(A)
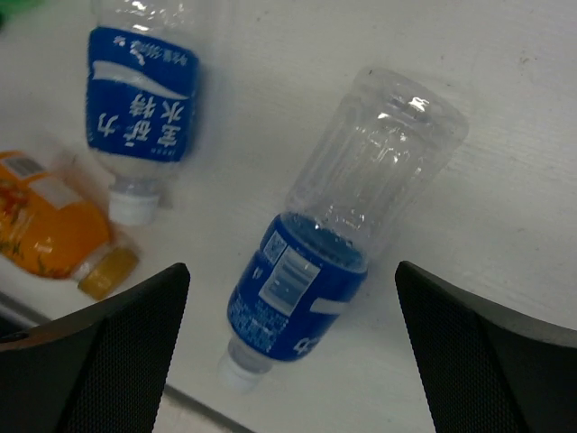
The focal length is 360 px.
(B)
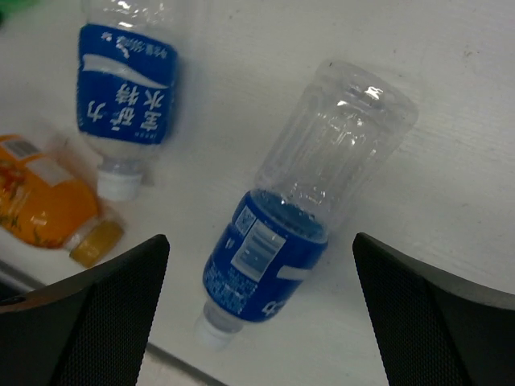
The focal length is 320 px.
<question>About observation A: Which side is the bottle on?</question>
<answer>right</answer>
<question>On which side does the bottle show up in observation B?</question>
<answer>right</answer>
